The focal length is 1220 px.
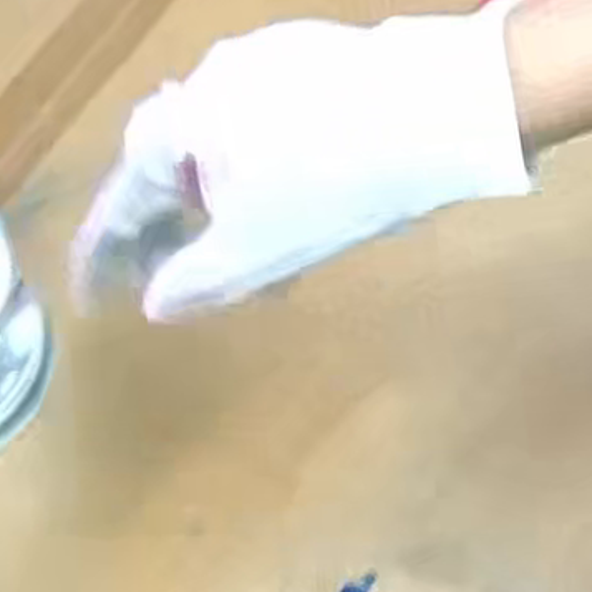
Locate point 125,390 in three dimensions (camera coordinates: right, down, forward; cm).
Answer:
(-7.2, 4.0, 51.7)

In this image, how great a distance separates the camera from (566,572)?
483mm

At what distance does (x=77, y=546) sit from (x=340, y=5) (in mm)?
311

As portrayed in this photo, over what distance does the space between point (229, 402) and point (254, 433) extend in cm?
1.8

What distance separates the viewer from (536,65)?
13.39 inches

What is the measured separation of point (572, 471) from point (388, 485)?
0.247 feet

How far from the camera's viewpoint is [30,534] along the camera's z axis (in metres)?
0.49

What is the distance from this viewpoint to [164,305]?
0.39 meters

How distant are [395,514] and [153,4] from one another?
29.6cm

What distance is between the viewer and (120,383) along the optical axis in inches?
20.35

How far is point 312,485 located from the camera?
1.651 ft

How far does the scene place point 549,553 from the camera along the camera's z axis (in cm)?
48.7

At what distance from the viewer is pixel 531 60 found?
0.34m

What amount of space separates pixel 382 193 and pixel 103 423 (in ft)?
0.66

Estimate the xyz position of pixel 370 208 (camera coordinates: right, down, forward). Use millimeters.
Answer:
(22, -26, 359)

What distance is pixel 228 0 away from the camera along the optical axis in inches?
25.17

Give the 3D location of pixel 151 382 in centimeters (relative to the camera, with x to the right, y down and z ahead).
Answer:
(-6.1, 3.6, 51.9)
